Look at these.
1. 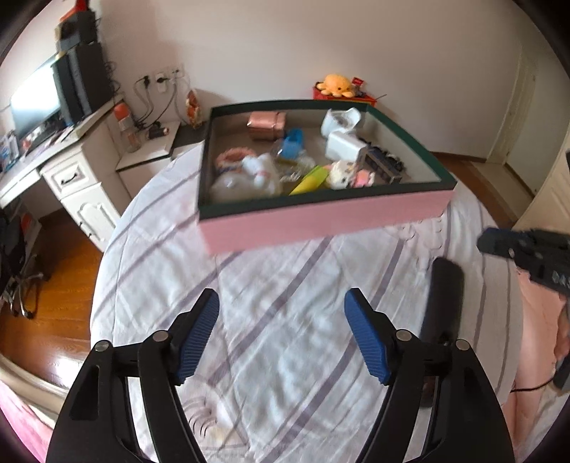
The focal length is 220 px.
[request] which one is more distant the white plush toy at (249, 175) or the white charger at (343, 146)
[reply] white charger
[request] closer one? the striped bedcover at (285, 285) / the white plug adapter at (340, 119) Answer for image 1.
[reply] striped bedcover
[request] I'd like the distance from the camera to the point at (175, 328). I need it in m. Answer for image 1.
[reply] 0.076
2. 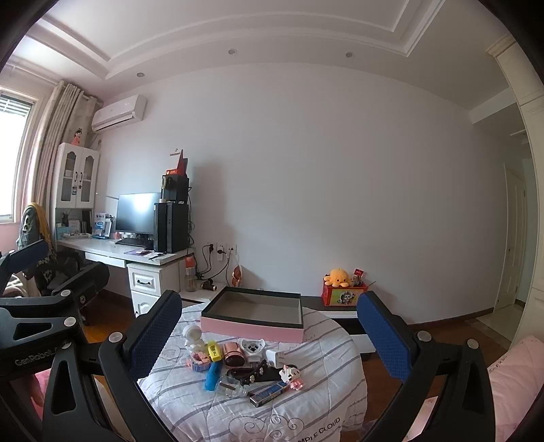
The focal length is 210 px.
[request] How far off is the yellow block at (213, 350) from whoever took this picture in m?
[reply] 0.406
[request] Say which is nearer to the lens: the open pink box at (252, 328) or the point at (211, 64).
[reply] open pink box at (252, 328)
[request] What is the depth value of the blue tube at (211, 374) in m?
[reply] 0.336
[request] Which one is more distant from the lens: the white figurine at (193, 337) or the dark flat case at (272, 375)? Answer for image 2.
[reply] white figurine
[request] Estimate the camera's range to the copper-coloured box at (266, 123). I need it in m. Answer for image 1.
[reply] 0.287
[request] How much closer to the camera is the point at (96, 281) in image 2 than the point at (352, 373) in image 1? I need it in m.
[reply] 0.030
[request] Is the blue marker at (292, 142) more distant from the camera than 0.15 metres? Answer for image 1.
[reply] yes
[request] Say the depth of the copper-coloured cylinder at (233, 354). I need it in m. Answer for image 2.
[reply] 0.386
